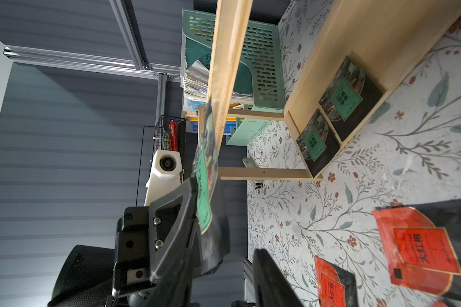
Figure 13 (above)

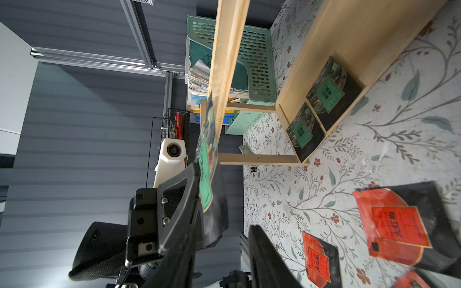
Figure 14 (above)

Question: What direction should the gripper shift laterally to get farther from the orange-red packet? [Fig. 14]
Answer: left

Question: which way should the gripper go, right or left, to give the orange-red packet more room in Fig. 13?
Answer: left

